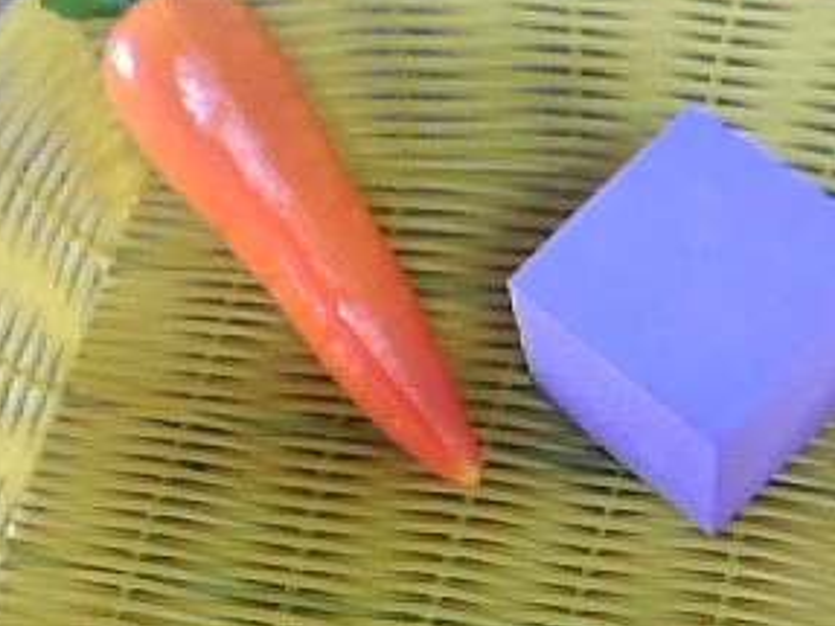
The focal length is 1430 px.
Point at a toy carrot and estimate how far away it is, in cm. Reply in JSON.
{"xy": [202, 85], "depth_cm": 33.7}
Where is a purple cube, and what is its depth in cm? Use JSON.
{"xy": [705, 310], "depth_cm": 30.0}
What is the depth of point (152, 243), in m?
0.393
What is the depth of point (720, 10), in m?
0.339
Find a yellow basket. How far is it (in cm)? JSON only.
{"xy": [53, 563], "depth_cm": 36.8}
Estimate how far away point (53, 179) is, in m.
0.377
